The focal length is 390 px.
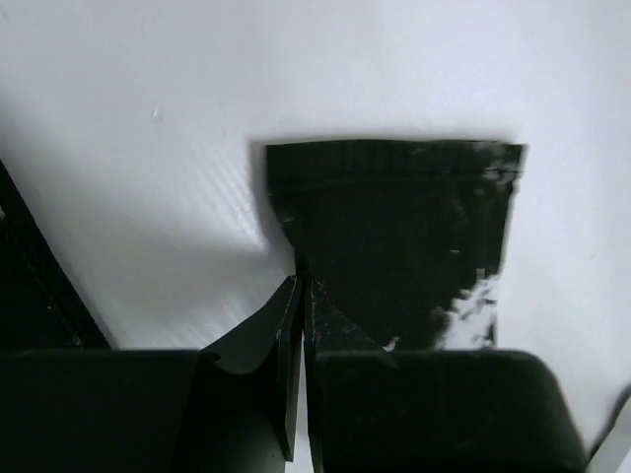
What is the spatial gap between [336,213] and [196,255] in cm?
5.8

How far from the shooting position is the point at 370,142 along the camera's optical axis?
16.4 cm

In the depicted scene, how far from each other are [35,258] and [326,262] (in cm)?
10.1

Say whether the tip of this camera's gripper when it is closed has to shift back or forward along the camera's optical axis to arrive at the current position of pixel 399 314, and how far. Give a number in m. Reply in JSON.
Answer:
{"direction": "forward", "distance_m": 0.037}

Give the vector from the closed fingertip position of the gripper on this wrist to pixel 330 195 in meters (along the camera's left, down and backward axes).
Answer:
(-0.011, -0.035, -0.008)

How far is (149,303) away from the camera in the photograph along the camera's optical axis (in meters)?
0.14

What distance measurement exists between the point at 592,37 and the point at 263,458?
290 mm

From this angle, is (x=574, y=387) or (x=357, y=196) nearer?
(x=357, y=196)

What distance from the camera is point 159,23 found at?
0.12 m

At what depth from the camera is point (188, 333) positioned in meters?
0.15

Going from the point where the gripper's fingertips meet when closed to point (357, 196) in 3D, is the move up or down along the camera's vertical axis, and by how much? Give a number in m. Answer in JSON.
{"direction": "up", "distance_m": 0.036}

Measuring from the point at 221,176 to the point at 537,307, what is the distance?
0.779ft

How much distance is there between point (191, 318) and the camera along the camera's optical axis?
0.15 m

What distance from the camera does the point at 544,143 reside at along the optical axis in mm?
232

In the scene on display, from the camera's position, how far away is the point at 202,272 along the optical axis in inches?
5.72

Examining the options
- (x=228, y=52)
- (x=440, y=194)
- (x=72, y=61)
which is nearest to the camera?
(x=72, y=61)

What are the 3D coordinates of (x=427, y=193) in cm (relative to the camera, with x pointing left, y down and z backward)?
(-5.1, -2.3, -18.1)

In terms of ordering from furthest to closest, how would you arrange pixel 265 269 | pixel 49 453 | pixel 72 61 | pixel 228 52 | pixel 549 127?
pixel 549 127 → pixel 265 269 → pixel 228 52 → pixel 72 61 → pixel 49 453

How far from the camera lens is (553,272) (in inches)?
10.54

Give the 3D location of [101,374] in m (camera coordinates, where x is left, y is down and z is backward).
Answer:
(0.018, 0.011, -0.033)

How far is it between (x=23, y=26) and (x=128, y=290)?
83 mm

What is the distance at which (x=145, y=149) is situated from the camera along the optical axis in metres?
0.13

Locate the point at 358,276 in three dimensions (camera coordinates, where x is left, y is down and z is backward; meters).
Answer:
(-0.018, 0.015, -0.170)

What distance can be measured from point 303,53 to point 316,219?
0.209 ft

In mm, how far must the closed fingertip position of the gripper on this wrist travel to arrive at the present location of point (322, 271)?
16

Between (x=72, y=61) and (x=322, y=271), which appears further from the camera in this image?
(x=322, y=271)

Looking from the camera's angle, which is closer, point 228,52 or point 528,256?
point 228,52
